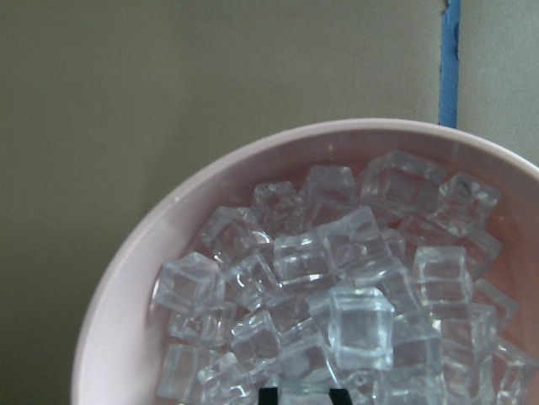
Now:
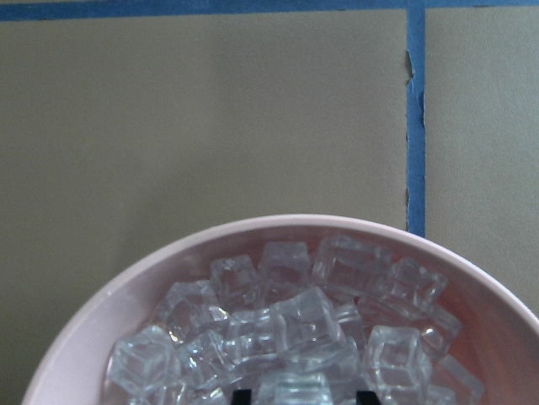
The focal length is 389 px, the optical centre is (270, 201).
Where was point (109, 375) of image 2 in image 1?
[155, 299]
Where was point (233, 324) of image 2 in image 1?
[276, 248]
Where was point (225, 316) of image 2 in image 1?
[268, 241]
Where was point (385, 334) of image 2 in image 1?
[427, 254]
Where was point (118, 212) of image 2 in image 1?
[145, 145]
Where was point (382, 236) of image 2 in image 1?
[453, 141]
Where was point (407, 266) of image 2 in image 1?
[458, 183]
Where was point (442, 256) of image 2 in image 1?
[511, 160]
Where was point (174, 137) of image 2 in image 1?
[204, 66]
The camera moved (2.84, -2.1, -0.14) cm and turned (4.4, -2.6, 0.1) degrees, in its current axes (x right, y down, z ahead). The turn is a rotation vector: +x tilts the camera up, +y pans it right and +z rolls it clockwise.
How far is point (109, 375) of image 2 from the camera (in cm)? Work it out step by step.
Same point in image 1: (155, 299)
Lens distortion: small
With the camera's turn undone = (155, 299) rotated by (-4.4, 2.6, -0.1) degrees = (172, 330)
Shift in x = 172 − 109 = 63 px
Pixels from centre = 172 − 270 = -98 px
Depth = (focal length × move right − pixels from centre × move ahead) / shift = (389 × 2.84 − (-98) × (-0.14)) / 63 = (1104.76 − 13.72) / 63 = 1091.04 / 63 = 17.3 cm
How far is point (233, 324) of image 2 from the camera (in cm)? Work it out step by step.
Same point in image 1: (276, 248)
Lens distortion: small
With the camera's turn undone = (276, 248) rotated by (-4.4, 2.6, -0.1) degrees = (294, 279)
Shift in x = 294 − 233 = 61 px
Pixels from centre = 294 − 270 = 24 px
Depth = (focal length × move right − pixels from centre × move ahead) / shift = (389 × 2.84 − 24 × (-0.14)) / 61 = (1104.76 − (-3.36)) / 61 = 1108.12 / 61 = 18.2 cm
